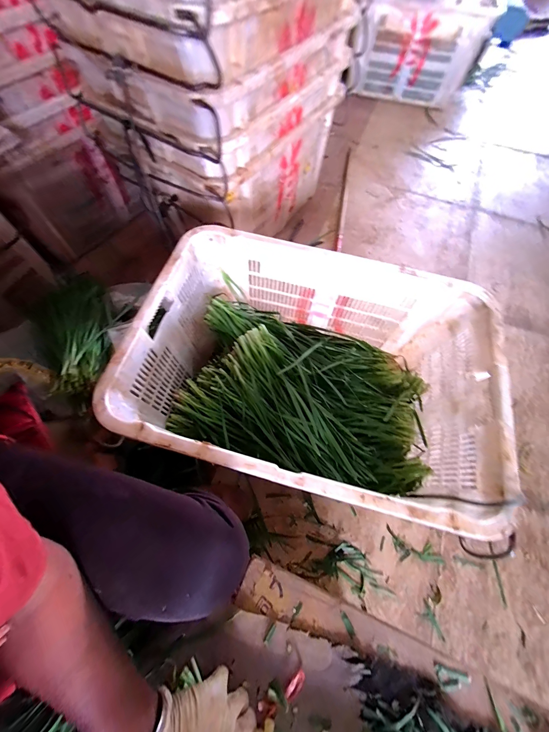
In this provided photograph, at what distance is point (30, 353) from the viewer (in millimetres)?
663

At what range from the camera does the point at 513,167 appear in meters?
1.282

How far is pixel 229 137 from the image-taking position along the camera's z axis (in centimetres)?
58.7

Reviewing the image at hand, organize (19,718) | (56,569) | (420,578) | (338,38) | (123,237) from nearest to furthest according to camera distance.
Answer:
(56,569), (19,718), (420,578), (338,38), (123,237)

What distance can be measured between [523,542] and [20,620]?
92.4 cm

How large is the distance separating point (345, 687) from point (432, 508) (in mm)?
255

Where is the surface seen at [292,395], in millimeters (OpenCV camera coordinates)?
(40, 66, 595)

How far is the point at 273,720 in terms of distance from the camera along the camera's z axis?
33.2cm

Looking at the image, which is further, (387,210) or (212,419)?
(387,210)

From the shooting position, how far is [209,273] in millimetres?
669

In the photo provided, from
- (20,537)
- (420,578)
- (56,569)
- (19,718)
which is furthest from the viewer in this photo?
(420,578)

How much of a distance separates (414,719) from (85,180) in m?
1.442

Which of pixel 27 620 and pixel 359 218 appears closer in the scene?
pixel 27 620

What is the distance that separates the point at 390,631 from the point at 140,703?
0.322m

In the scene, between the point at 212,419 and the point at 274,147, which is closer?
the point at 212,419

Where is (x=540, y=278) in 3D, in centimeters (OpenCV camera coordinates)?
(99.9, -32.8, 100.4)

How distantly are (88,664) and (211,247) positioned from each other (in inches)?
25.97

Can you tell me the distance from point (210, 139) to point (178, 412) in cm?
61.4

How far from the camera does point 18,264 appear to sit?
0.770 metres

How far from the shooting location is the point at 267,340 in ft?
2.084

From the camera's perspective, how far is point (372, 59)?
1.324 m

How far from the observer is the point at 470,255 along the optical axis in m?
1.038

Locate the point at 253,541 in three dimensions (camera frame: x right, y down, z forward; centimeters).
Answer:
(-4.9, 41.9, 63.9)
